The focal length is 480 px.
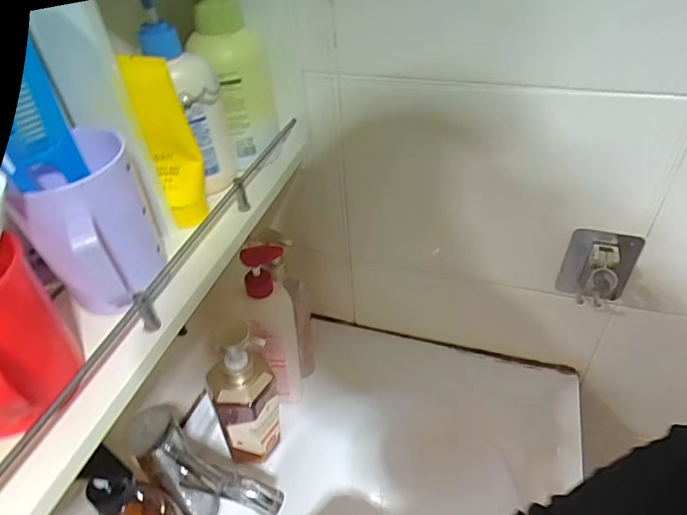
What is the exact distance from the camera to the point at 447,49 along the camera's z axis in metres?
0.42

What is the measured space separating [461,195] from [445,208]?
0.05m

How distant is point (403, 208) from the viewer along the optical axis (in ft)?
2.41

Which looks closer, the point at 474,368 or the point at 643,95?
the point at 643,95

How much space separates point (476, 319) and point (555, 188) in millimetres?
237

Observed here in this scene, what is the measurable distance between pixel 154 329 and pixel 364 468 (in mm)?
455

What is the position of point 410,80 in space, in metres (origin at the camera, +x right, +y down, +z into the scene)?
(0.066, -0.175, 0.474)

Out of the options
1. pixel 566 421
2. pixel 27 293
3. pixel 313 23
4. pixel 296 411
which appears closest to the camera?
pixel 27 293

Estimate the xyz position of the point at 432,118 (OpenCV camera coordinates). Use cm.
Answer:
(9.2, -14.5, 50.0)

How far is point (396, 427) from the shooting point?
67.5cm

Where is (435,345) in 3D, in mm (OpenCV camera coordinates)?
(137, 130, 711)

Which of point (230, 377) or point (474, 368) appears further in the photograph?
point (474, 368)

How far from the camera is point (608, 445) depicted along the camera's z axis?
695 millimetres

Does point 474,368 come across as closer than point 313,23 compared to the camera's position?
No

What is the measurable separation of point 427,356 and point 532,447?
0.597ft

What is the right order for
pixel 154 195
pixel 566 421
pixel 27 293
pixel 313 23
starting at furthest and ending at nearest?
pixel 566 421 > pixel 313 23 > pixel 154 195 > pixel 27 293

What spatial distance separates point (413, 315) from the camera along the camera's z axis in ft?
2.31

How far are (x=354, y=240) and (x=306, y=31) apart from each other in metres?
0.41

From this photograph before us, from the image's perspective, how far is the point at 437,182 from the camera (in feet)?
2.12

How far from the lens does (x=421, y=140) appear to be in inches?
21.92

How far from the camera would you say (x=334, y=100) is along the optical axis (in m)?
0.53

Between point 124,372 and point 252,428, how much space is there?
244 mm

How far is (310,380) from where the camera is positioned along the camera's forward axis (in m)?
0.69
